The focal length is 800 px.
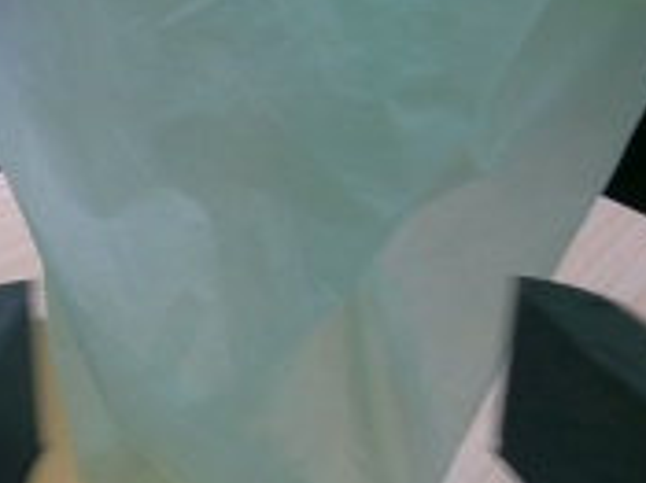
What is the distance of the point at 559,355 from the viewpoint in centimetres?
9.0

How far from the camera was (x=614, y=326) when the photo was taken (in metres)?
0.091

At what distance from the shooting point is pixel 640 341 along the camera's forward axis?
87 millimetres

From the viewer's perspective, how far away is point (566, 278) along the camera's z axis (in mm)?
445

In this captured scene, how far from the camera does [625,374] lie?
0.265 ft

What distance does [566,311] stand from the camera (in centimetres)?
9.4

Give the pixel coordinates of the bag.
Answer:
[297,186]

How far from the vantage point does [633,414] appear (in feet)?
0.258
